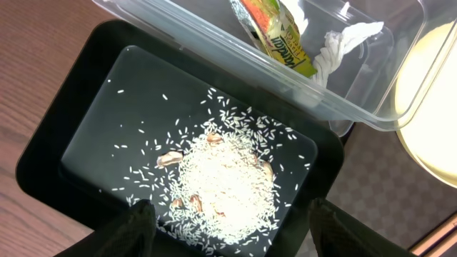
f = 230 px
**Question:** In the direction the gripper is pointing, how far off is the shallow black tray at (48, 182) (cm)? No need to be exact. Use a full sentence.
**Answer:** For the fingertips to be even with the shallow black tray at (48, 182), the arm must advance 12 centimetres.

**Question:** which way to nudge the arm for the shallow black tray at (48, 182), left or right
Use a full sentence.
**Answer:** Aligning the TCP with the shallow black tray at (48, 182) requires a shift to the left.

